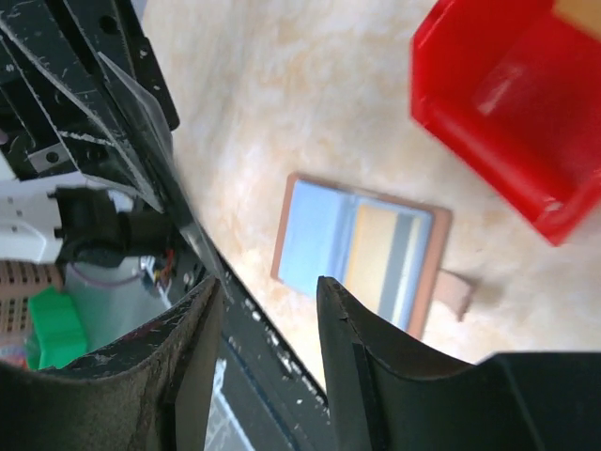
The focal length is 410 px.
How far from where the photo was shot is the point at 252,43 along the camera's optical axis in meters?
0.427

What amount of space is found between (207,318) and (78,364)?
0.141 feet

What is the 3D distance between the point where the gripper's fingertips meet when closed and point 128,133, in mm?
82

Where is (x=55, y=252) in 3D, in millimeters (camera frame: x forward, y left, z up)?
(419, 261, -29)

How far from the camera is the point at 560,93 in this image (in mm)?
238

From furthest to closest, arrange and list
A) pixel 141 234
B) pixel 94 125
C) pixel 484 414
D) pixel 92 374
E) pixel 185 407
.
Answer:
1. pixel 141 234
2. pixel 94 125
3. pixel 185 407
4. pixel 92 374
5. pixel 484 414

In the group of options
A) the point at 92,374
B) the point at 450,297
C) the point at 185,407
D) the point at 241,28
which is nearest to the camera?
the point at 92,374

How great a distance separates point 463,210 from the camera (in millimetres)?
279

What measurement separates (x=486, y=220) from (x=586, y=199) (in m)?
0.094

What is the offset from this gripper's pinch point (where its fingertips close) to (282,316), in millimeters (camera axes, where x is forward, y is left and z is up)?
(252, 8, -68)

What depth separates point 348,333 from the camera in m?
0.092

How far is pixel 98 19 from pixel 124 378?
0.530ft

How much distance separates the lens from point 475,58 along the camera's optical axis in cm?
24.4

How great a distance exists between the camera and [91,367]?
0.067 meters

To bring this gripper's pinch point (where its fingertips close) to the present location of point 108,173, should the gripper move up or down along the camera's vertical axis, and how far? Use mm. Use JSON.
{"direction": "up", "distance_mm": 47}

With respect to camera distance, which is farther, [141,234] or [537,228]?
[141,234]

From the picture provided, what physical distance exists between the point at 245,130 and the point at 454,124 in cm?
25.1

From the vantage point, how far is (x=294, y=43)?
1.266 ft

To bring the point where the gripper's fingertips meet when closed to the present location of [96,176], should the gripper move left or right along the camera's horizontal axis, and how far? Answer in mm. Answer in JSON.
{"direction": "left", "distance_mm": 88}

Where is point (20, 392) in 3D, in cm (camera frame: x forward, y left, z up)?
(3.6, 2.6, -1.5)

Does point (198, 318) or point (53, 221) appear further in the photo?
point (53, 221)

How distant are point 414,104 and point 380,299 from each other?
0.144 meters

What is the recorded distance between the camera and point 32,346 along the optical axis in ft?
2.383

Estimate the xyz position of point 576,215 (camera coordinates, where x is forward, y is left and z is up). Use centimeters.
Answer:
(18.8, -12.5, 0.4)

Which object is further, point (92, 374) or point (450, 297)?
point (450, 297)

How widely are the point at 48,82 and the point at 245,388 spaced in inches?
13.96

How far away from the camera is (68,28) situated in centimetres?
16.1
